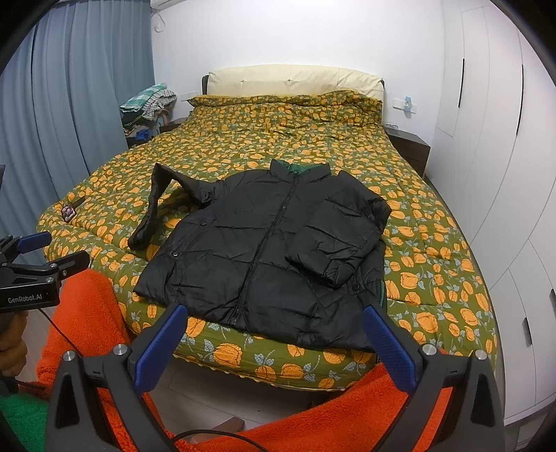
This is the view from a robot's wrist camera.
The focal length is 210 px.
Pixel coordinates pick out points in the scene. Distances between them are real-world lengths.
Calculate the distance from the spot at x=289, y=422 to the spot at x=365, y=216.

Straight line: 43.3 cm.

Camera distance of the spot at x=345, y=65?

About 135.4 cm from the camera.

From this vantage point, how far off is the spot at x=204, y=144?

I'd say 114.7 cm.

